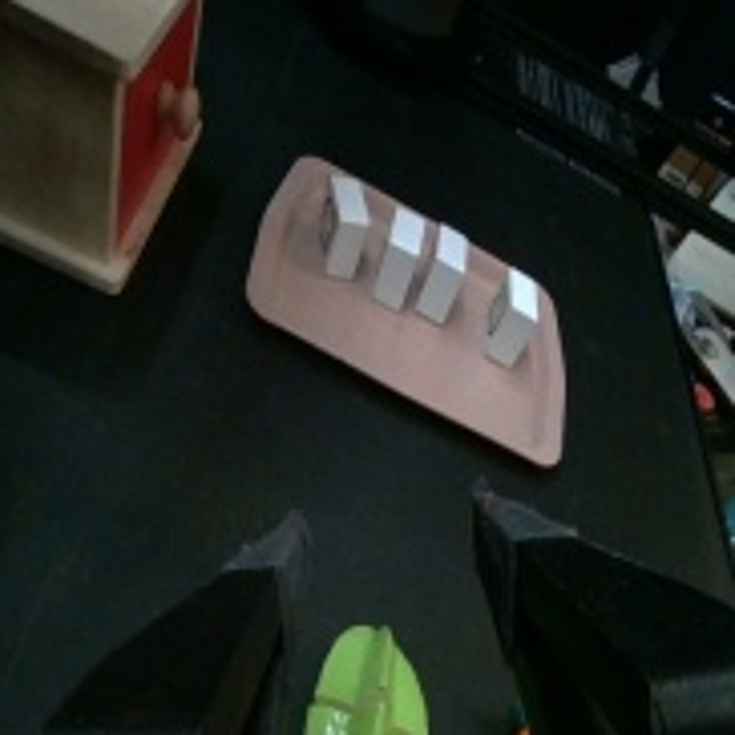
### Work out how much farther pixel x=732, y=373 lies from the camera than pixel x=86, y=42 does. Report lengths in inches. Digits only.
34.1

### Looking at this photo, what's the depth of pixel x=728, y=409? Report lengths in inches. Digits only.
44.5

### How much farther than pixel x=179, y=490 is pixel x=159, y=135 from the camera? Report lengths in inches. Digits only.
3.5

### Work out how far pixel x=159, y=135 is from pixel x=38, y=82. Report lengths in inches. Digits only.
3.7

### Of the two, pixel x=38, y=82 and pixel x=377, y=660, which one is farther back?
pixel x=38, y=82

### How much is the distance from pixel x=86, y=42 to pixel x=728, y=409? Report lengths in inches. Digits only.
45.3

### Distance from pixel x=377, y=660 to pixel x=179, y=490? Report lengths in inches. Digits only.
5.1

